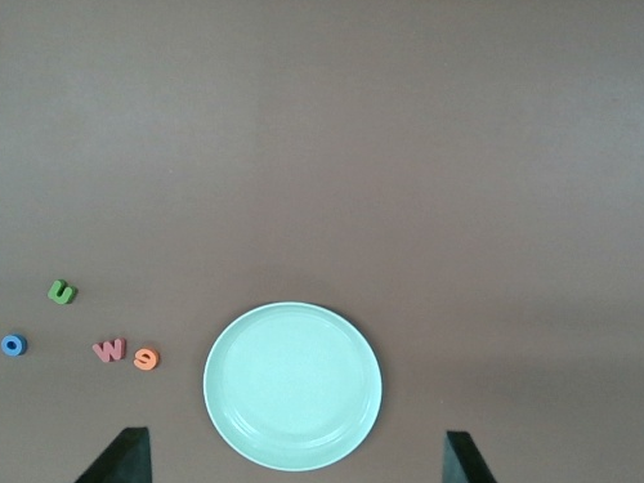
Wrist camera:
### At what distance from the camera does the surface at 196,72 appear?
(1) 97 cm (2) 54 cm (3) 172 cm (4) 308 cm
2

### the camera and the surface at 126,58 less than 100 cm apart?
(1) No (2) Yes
2

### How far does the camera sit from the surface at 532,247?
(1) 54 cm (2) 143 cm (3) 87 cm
1

